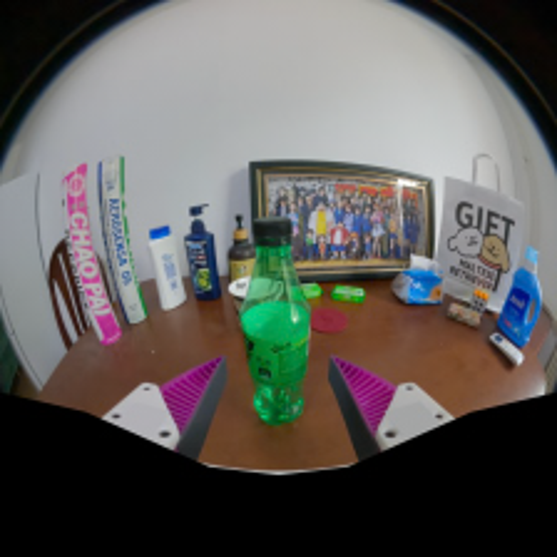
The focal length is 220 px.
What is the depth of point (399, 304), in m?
0.50
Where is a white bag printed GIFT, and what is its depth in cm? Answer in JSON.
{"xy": [463, 252], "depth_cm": 45.3}
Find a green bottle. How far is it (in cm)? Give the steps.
Pixel: (274, 314)
Endpoints: (242, 320), (309, 320)
Apparent size = 309 − 242 = 67 px
Real size ≈ 5.9 cm
Depth = focal length × real size ÷ apparent size = 220 × 5.9 ÷ 67 = 19.4 cm
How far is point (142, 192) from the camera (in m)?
0.59
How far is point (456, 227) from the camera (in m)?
0.46
